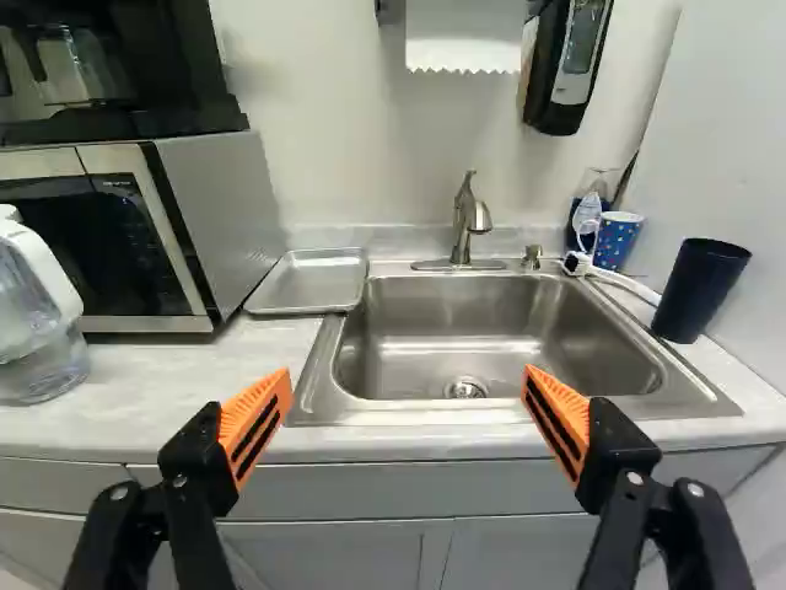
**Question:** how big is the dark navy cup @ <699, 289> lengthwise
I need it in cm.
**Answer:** 18.2 cm

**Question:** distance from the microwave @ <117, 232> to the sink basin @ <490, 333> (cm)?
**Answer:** 78.1 cm

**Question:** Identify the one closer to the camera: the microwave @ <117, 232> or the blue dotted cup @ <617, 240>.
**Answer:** the microwave

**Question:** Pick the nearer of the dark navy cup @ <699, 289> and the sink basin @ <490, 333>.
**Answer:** the dark navy cup

